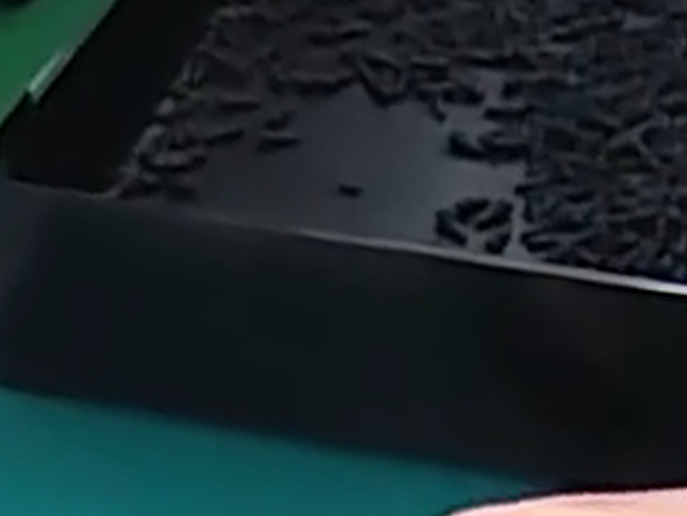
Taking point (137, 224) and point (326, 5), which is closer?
point (137, 224)

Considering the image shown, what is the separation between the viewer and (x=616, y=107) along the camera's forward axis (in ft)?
1.49

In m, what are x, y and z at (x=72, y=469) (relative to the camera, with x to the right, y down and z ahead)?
(-0.060, 0.047, 0.380)

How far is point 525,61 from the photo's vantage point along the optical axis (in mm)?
488

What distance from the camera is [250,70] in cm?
48.7

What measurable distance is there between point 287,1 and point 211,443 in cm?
18.4

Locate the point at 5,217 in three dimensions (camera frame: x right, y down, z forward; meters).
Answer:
(-0.071, -0.008, 0.360)

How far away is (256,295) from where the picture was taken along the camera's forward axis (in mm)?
351

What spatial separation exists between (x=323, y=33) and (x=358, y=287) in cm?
17.7

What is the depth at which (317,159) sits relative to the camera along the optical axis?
0.45 m

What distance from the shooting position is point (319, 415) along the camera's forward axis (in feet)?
1.20

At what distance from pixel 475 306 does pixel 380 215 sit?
96mm

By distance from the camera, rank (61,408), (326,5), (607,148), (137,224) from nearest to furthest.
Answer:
(137,224), (61,408), (607,148), (326,5)

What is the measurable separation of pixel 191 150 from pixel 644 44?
0.433 feet

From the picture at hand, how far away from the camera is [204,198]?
1.436 feet

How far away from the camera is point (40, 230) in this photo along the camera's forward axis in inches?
14.12

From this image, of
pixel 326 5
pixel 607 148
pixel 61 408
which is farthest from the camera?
pixel 326 5

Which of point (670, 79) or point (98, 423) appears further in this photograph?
point (670, 79)

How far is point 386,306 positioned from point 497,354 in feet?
0.08

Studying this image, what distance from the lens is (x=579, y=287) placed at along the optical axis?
1.082ft

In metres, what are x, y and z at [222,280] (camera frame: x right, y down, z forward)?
(-0.025, 0.005, 0.351)

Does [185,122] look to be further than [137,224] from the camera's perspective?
Yes
